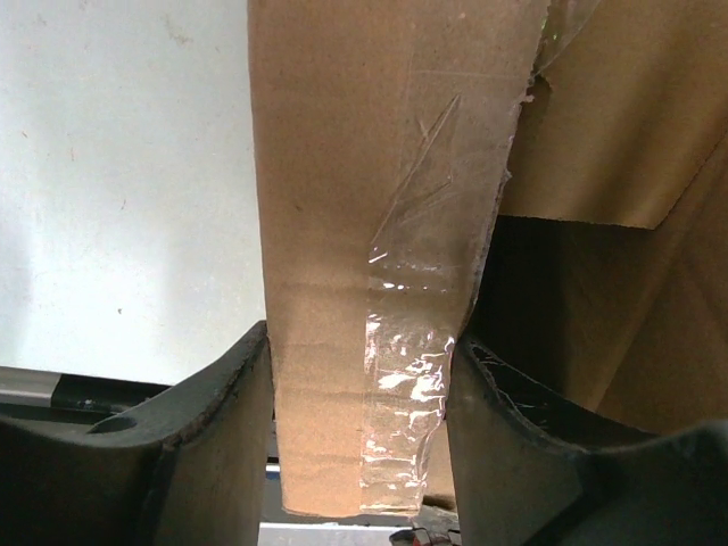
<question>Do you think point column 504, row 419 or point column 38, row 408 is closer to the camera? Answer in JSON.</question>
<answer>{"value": "point column 504, row 419"}</answer>
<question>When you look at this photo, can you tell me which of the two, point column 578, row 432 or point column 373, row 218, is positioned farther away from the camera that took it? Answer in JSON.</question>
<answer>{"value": "point column 373, row 218"}</answer>
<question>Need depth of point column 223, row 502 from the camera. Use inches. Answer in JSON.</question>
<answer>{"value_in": 3.7}</answer>
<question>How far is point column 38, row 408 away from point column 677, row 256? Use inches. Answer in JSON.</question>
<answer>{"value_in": 13.5}</answer>
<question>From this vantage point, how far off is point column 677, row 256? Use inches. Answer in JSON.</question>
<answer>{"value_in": 4.5}</answer>
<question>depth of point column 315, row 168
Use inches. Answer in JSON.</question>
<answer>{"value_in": 3.7}</answer>
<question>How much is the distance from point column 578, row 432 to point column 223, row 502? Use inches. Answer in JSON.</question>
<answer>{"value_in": 2.6}</answer>
